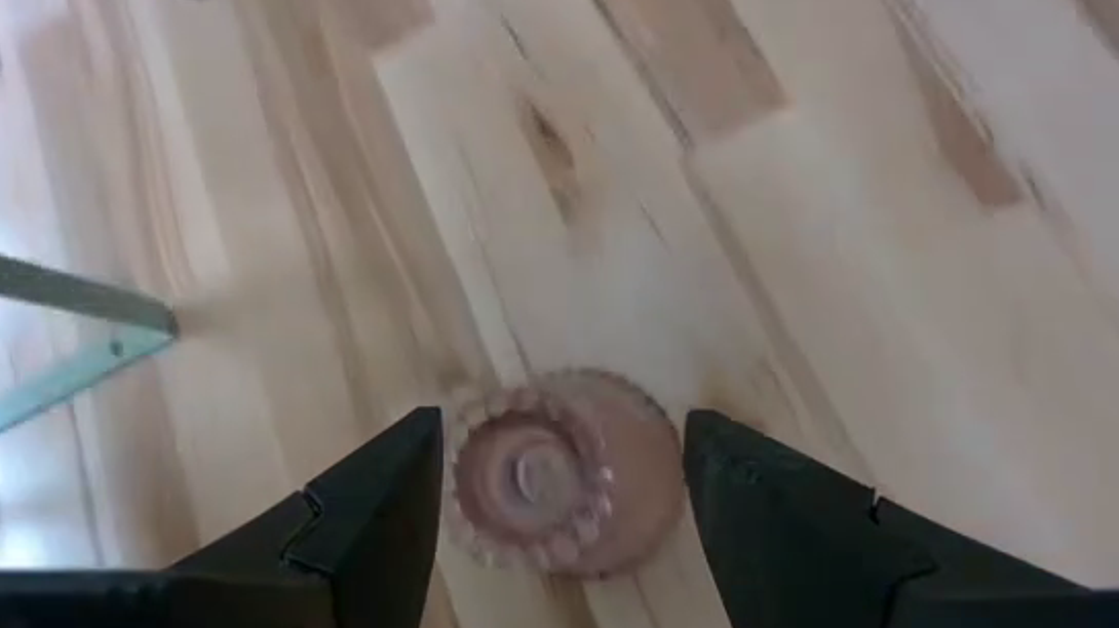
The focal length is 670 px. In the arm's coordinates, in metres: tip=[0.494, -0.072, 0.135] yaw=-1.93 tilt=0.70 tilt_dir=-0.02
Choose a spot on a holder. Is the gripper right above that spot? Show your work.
Holder: at (553, 479)
Spot straight below the gripper: (595, 472)
Gap right in the picture ≈ -0.008 m
Gap up in the picture ≈ -0.001 m
Picture right, in the arm's axes = (cos(yaw), sin(yaw)) = (cos(-1.93), sin(-1.93)) = (-0.352, -0.936)
Picture up, in the arm's axes = (-sin(yaw), cos(yaw)) = (0.936, -0.352)
Move = gap right × picture right + gap up × picture up = -0.008 × (-0.352, -0.936) + (-0.001) × (0.936, -0.352) = (0.002, 0.008) m
Goal = tip + move = (0.494, -0.072) + (0.002, 0.008) = (0.496, -0.064) m
Length of the move = √(0.002² + 0.008²) = 0.008 m
Lined up (within 0.02 m)? 0.008 < 0.02, so yes
